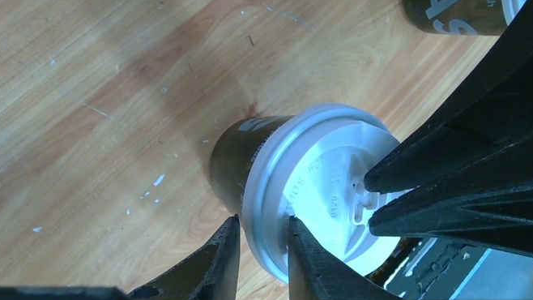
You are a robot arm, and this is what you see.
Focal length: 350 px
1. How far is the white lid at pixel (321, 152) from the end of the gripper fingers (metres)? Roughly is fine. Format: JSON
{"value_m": 0.04}
